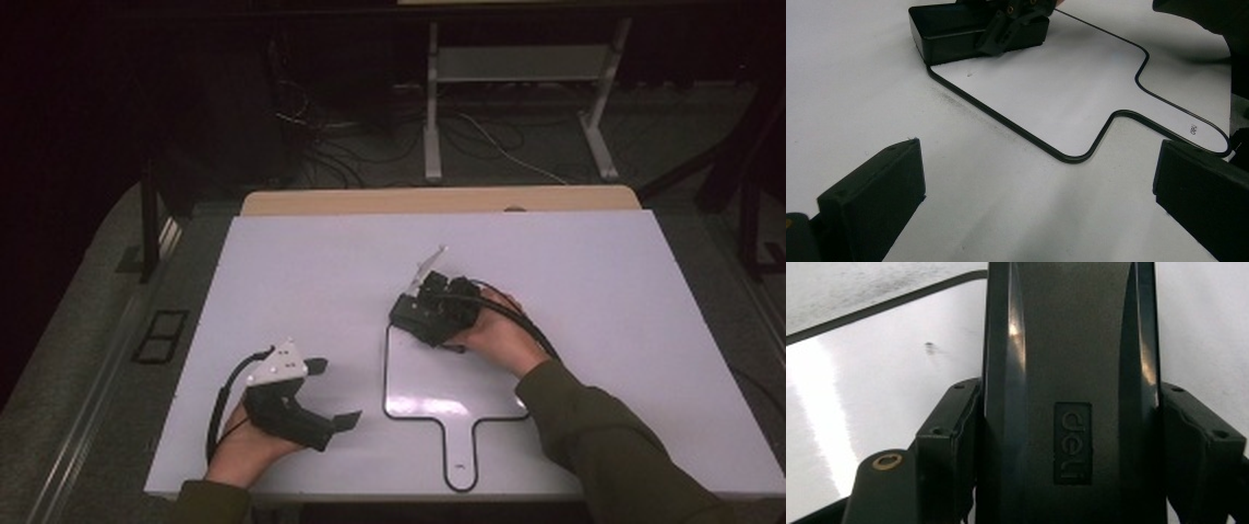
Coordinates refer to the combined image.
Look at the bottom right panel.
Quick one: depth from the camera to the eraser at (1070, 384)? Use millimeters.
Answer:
It's 78mm away.
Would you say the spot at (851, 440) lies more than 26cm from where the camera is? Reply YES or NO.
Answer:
NO
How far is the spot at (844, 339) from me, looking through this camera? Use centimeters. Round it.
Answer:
Somewhere near 11cm.
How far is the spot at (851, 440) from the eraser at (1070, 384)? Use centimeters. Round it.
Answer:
About 8cm.
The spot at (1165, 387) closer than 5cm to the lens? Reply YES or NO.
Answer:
NO
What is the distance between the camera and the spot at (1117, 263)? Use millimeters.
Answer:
Roughly 82mm.
